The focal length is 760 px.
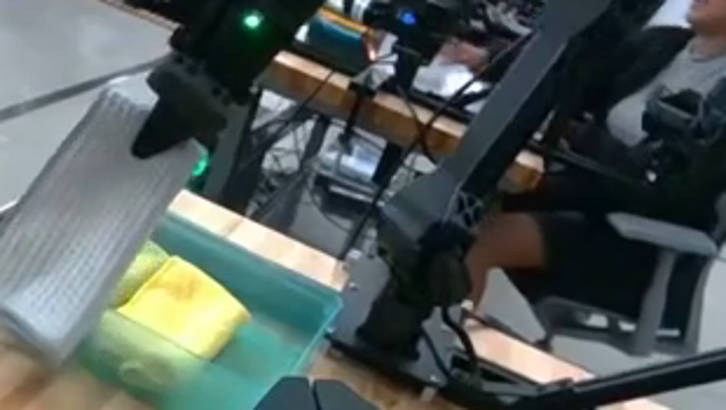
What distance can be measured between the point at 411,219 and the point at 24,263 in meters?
0.320

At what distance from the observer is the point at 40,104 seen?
3.414 m

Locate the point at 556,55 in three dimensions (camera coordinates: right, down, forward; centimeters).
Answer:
(13.5, -10.5, 58.0)

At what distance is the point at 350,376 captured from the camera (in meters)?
0.715

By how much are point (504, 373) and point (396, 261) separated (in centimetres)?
17.1

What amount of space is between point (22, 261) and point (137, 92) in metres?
0.147

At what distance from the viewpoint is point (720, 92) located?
65.0cm

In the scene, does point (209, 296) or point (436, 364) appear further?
point (436, 364)

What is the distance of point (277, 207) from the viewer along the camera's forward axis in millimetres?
2453

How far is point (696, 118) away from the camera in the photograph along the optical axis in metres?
0.657

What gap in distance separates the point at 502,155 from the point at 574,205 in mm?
120

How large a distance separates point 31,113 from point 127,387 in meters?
3.051

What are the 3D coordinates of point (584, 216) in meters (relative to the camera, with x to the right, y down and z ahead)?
(0.188, 0.012, 0.693)

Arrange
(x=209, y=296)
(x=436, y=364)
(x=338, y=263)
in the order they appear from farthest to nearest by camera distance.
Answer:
(x=338, y=263) → (x=436, y=364) → (x=209, y=296)

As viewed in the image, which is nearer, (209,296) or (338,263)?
(209,296)

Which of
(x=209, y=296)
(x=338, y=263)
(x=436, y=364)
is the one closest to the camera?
(x=209, y=296)

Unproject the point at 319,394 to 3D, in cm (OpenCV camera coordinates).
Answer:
(-0.6, 2.4, 9.5)

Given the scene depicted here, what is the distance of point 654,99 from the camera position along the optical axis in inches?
26.40

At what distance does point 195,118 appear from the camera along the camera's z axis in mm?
505

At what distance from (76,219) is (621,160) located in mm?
456

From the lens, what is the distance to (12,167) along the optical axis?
108.65 inches

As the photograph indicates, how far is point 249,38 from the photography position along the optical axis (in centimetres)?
49.6
